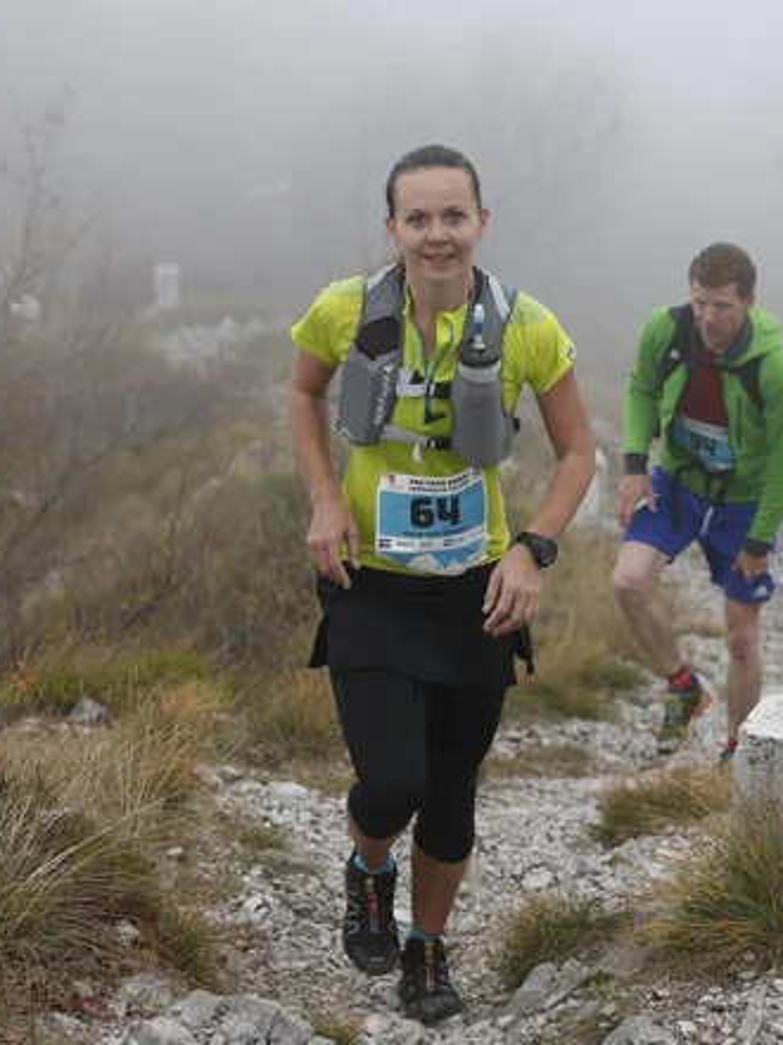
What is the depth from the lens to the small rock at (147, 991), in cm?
326.4
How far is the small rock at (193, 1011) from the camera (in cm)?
322.5
